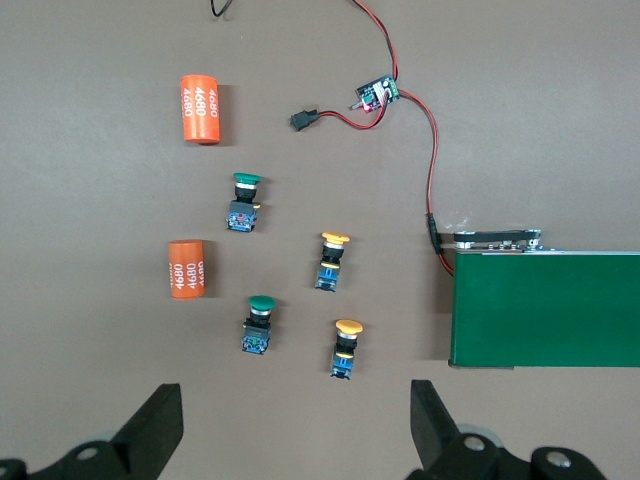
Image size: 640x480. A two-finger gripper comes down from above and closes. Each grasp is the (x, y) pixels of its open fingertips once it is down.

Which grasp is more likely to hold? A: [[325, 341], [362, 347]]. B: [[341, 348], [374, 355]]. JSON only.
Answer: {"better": "A", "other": "finger_hits_object"}

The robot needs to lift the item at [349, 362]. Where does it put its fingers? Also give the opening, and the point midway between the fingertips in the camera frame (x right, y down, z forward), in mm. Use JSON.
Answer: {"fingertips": [[327, 342], [360, 349]], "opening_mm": 49, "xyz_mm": [30, 148, 565]}

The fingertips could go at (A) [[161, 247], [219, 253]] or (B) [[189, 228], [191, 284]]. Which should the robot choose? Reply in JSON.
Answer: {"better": "A", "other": "finger_hits_object"}

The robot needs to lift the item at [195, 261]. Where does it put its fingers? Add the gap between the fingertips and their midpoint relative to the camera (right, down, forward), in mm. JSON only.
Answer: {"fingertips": [[163, 257], [217, 277]], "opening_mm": 82, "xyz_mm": [-188, 33, 552]}

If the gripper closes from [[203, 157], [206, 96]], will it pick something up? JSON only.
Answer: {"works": false, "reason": "finger_hits_object"}

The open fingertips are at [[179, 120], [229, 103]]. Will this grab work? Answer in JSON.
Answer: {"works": true}

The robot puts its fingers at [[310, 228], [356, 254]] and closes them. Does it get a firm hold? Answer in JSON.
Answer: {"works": true}

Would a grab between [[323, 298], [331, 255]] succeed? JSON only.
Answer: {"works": false, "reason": "finger_hits_object"}

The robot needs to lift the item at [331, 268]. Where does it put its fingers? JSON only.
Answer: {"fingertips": [[313, 257], [347, 262]]}

